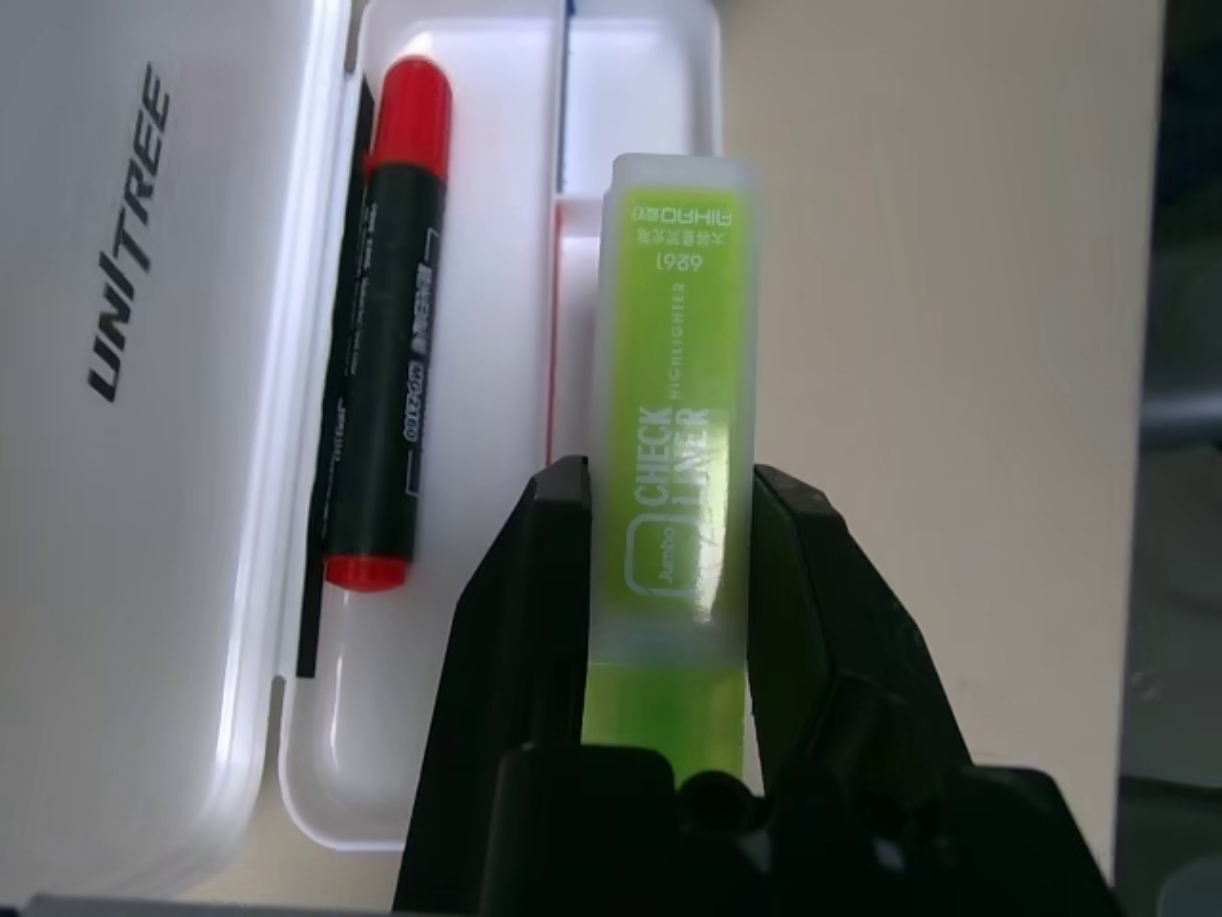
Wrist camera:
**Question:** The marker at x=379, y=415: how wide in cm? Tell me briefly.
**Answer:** Looks like 1.6 cm.

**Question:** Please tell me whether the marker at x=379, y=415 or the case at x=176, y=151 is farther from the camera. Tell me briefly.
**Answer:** The marker is further away.

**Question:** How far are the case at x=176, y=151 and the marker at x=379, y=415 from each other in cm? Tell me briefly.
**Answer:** I'd say 5.8 cm.

